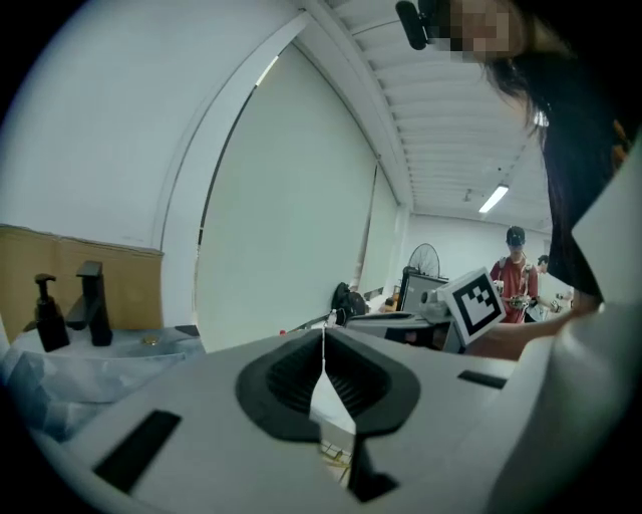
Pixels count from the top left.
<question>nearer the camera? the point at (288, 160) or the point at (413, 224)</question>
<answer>the point at (288, 160)</answer>
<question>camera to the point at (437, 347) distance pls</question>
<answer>0.13 m</answer>
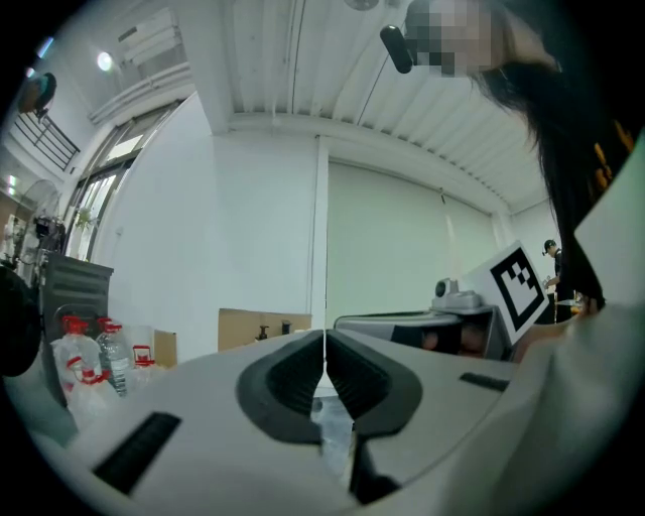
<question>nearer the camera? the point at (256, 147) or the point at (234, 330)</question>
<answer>the point at (234, 330)</answer>
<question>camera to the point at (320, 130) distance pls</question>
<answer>1.29 m</answer>
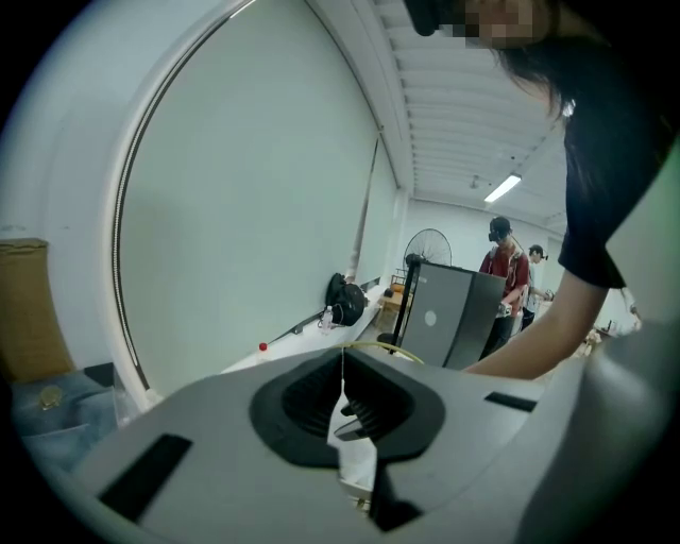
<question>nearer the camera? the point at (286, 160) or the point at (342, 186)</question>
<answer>the point at (286, 160)</answer>
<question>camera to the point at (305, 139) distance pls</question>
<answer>0.67 m</answer>
